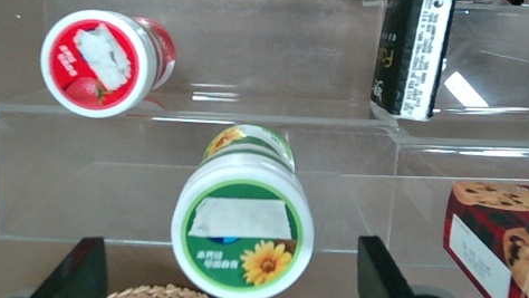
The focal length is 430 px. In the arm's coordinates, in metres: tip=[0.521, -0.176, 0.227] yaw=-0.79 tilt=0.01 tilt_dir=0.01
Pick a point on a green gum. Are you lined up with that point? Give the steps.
Green gum: at (241, 229)
Where the gripper would land: (234, 231)
Offset right in the image: about 0.002 m
Offset up in the image: about 0.001 m
Image right, in the arm's axes = (cos(yaw), sin(yaw)) = (cos(-0.79), sin(-0.79)) = (0.704, -0.710)
Image up, in the arm's axes = (-sin(yaw), cos(yaw)) = (0.710, 0.704)
Move = offset right * image right + offset up * image up = 0.002 * (0.704, -0.710) + 0.001 * (0.710, 0.704) = (0.002, -0.001) m
New position = tip + move = (0.521, -0.176) + (0.002, -0.001) = (0.523, -0.177) m
Length of the move = sqrt(0.002^2 + (-0.001)^2) = 0.002 m
Lined up (within 0.02 m)? 0.002 < 0.02, so yes
